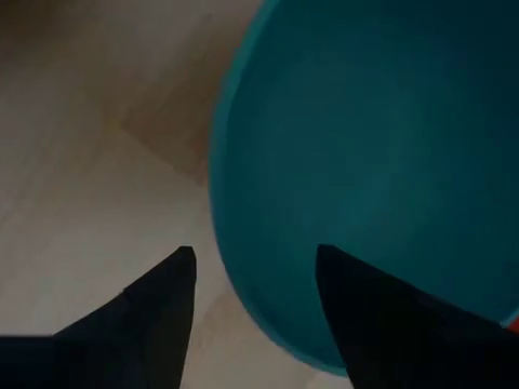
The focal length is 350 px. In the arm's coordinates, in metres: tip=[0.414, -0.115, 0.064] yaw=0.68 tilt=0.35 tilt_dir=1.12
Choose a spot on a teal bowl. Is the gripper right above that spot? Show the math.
Teal bowl: pixel (391, 138)
Where the gripper would land: (209, 213)
Gap right in the picture ≈ 0.075 m
Gap up in the picture ≈ 0.035 m
Picture right, in the arm's axes = (cos(yaw), sin(yaw)) = (cos(0.68), sin(0.68)) = (0.778, 0.629)
Picture up, in the arm's axes = (-sin(yaw), cos(yaw)) = (-0.629, 0.778)
Move = gap right * picture right + gap up * picture up = 0.075 * (0.778, 0.629) + 0.035 * (-0.629, 0.778) = (0.036, 0.074) m
Target = tip + move = (0.414, -0.115) + (0.036, 0.074) = (0.450, -0.041) m
Distance to move = sqrt(0.036^2 + 0.074^2) = 0.082 m
Lined up (within 0.02 m)? 0.082 >= 0.02, so no
